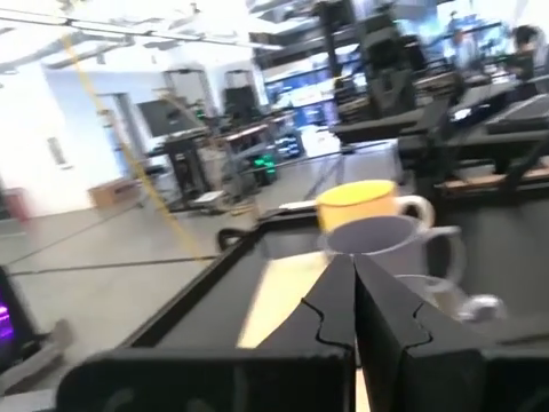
Q: If you want to line up with the handle at pixel (448, 230), is it a left or a right move?
(A) left (B) right
A: B
